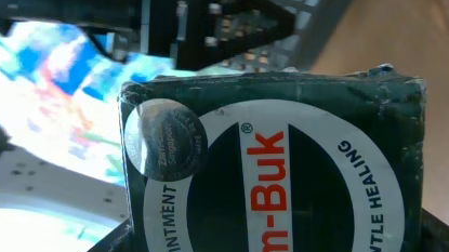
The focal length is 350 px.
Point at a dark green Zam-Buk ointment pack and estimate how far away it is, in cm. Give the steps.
Pixel: (273, 156)
Opposite edges: (128, 188), (421, 183)
Span in pixels = sqrt((421 - 128)**2 + (188 - 183)**2) = 293 px
Physical span ~ 5.9 cm
Distance from the camera = focal length * physical span / span in pixels = 350 * 5.9 / 293 = 7.0 cm
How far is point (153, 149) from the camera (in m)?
0.068
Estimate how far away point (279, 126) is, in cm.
6.7
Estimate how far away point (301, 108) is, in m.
0.066
